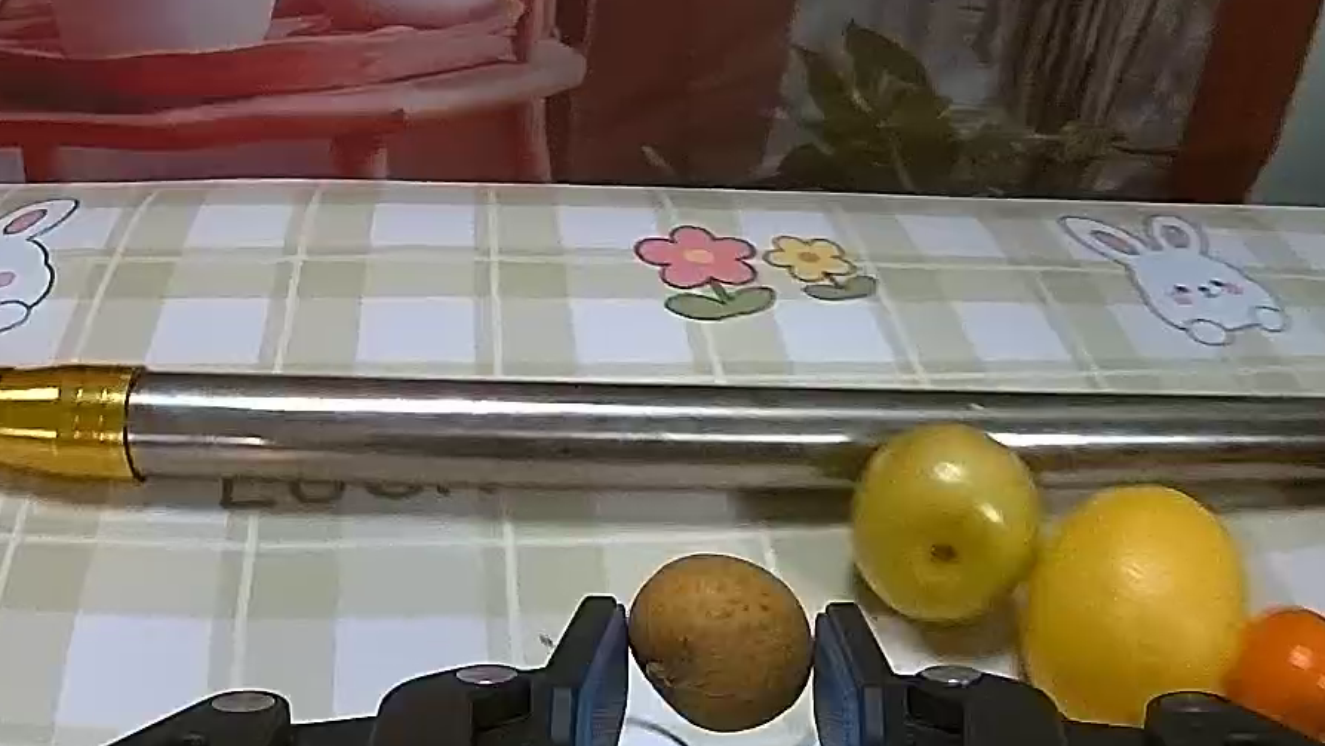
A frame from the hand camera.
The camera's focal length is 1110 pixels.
[request] What's the actual width across the small tan round fruit located at (715, 628)? A rough figure will do.
[reply] ~2 cm
[request] If I'm looking through this camera, how far away is the metal rod located at (64, 420)? A rough figure will do.
[reply] ~25 cm
[request] I'm wondering how far the metal rod located at (64, 420) is from the small tan round fruit located at (715, 628). A rough figure will do.
[reply] ~19 cm
